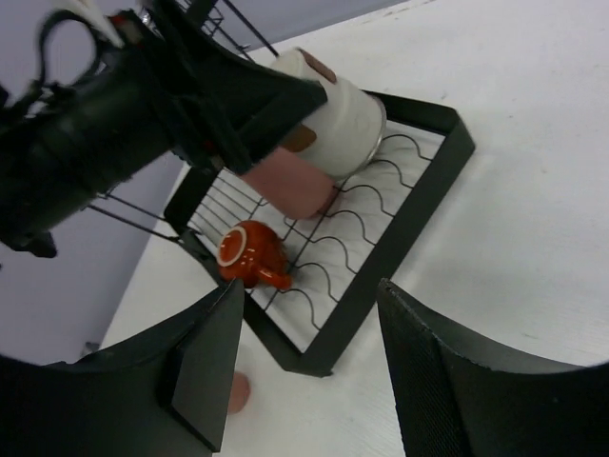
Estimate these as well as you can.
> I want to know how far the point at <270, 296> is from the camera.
45.7 cm.
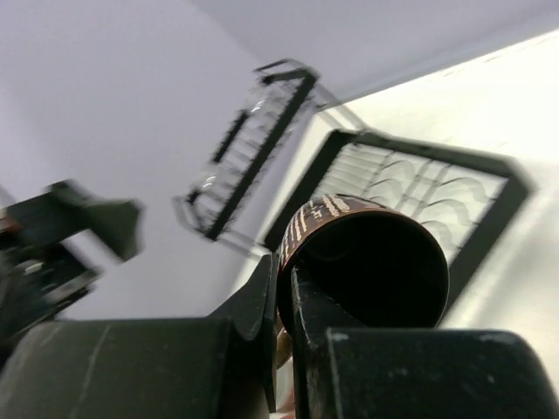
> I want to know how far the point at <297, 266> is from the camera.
12.3 cm.
